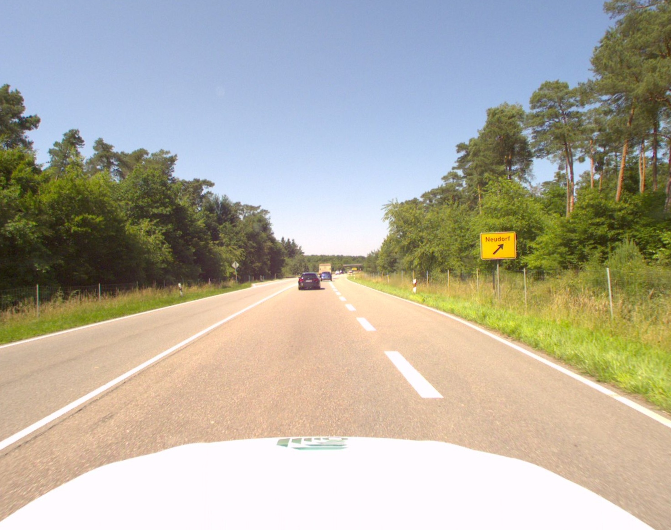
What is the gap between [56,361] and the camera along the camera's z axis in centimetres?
737

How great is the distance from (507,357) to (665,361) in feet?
6.95

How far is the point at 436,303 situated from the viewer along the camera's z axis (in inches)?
716

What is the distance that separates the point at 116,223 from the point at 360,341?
2520cm

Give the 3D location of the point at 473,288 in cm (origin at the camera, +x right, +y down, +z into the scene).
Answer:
(664, 112, 2184)

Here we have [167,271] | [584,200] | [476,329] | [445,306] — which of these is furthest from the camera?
[167,271]

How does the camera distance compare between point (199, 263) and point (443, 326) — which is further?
point (199, 263)

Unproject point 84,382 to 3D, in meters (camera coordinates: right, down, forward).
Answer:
(-3.51, 1.62, 5.90)

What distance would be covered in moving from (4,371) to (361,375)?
220 inches

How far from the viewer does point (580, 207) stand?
3100cm

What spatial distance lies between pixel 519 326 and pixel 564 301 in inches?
124

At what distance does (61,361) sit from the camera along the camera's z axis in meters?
7.51

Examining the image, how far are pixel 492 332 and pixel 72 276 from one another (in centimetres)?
2375

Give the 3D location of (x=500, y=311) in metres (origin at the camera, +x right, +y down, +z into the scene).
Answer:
(4.97, 1.42, 13.78)

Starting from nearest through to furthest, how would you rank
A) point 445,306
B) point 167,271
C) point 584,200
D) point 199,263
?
point 445,306 → point 584,200 → point 167,271 → point 199,263

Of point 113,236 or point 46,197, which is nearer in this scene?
point 46,197

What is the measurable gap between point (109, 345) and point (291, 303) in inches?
473

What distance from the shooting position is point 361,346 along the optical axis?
861 cm

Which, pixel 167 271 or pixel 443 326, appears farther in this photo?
pixel 167 271

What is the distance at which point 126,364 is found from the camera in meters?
7.17

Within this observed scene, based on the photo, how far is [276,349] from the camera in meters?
8.46

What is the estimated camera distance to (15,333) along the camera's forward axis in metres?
10.5

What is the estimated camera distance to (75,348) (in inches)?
340
